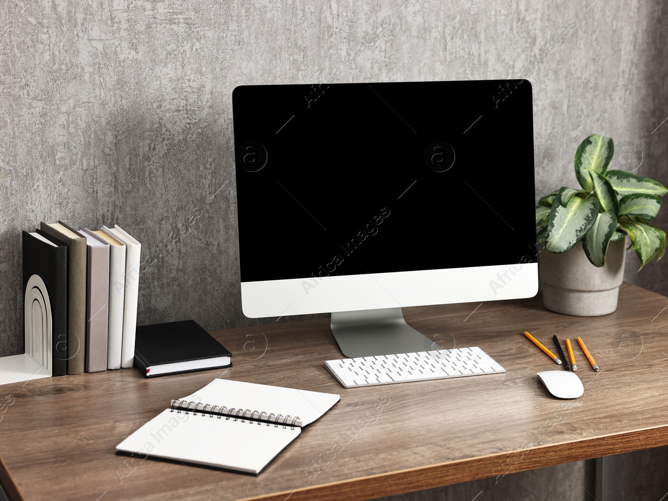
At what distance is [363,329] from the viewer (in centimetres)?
132

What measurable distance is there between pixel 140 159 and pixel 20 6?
13.5 inches

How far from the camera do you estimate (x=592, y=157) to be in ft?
4.84

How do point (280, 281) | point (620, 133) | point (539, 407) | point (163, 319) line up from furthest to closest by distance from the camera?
1. point (620, 133)
2. point (163, 319)
3. point (280, 281)
4. point (539, 407)

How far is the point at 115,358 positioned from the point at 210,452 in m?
0.40

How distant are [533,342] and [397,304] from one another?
0.93ft

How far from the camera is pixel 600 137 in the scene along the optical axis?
4.88 ft

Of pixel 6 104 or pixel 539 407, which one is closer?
pixel 539 407

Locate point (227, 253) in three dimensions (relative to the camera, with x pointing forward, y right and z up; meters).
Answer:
(1.43, -0.23, -0.01)

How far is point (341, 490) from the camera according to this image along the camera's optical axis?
790mm

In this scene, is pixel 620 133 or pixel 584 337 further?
pixel 620 133

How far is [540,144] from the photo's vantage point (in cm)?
163

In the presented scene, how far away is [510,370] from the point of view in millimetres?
1141

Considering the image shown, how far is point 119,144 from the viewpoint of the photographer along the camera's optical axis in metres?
1.31

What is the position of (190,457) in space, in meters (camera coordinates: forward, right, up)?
(0.83, -0.18, -0.26)

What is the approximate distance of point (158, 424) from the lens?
0.92 metres

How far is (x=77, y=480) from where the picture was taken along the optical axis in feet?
2.59

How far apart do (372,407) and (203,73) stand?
767mm

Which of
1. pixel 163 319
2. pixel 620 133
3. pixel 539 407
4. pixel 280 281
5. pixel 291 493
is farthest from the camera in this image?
pixel 620 133

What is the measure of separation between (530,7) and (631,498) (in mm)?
1398

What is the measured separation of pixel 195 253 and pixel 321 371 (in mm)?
429

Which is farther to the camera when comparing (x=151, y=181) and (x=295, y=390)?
(x=151, y=181)

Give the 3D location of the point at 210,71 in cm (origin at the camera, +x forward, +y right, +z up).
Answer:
(135, -25, 37)
